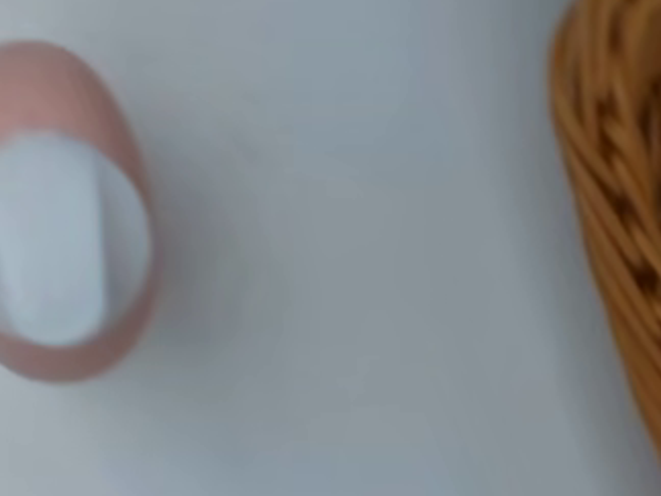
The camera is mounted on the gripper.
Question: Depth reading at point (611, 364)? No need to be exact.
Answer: around 31 centimeters

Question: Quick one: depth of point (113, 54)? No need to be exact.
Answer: around 28 centimeters

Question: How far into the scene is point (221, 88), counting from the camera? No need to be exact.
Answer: around 28 centimeters

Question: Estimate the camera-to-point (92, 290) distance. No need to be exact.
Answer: around 17 centimeters

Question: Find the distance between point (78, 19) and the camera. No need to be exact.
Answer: around 27 centimeters

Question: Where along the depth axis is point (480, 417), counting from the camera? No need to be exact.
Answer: around 30 centimeters

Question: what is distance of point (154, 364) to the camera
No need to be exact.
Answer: around 28 centimeters

